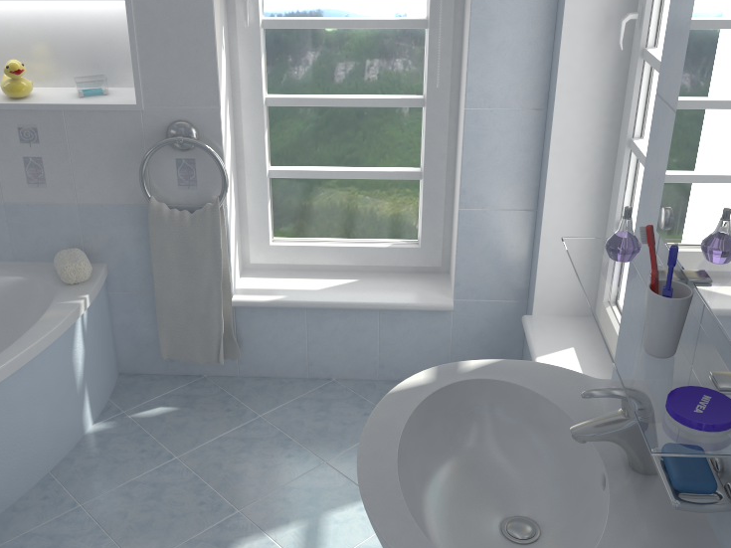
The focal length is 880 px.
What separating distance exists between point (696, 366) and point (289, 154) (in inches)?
79.4

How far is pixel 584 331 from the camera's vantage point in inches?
112

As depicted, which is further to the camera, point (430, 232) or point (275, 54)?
point (430, 232)

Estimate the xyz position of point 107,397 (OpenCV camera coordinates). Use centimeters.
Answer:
(-90, 43, 304)

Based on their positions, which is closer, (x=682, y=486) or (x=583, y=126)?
(x=682, y=486)

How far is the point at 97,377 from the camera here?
116 inches

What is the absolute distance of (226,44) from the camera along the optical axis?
282 cm

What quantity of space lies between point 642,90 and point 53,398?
194 cm

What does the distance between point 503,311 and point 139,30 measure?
59.0 inches

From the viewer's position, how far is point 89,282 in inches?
113

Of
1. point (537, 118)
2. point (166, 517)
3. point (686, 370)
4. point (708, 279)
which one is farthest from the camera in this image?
point (537, 118)

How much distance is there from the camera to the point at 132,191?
9.46 ft

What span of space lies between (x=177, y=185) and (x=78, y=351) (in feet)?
2.04

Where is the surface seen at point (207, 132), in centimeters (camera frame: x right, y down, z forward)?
(-50, -45, 279)

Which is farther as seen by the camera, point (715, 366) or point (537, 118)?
point (537, 118)

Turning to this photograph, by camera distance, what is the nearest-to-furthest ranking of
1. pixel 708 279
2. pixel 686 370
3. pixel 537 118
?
pixel 686 370
pixel 708 279
pixel 537 118

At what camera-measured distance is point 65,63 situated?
2.89 meters

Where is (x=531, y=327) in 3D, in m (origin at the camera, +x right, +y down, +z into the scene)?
(0.53, 0.17, 2.86)

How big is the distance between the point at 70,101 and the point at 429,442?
1.78m

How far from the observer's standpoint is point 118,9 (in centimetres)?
281

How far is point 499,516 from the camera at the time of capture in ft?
5.02

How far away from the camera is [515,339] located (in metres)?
3.09

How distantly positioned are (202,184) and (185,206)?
100 millimetres
